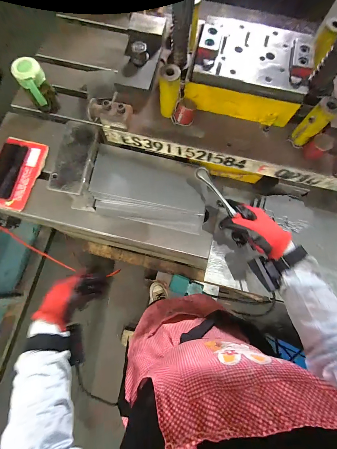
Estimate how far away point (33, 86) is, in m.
0.54
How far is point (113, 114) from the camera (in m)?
0.43
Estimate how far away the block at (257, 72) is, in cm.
45.2
